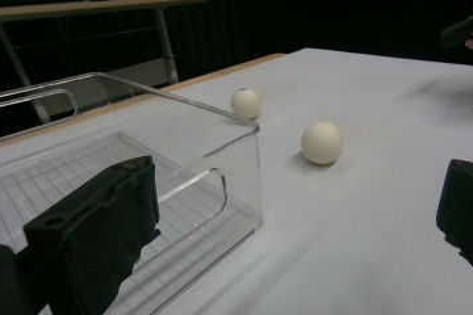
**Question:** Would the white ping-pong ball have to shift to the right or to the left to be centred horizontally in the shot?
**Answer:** left

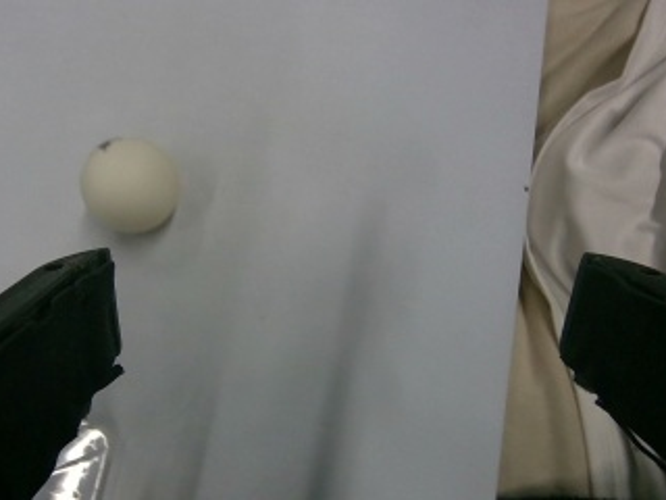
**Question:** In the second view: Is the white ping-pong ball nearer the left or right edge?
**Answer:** left

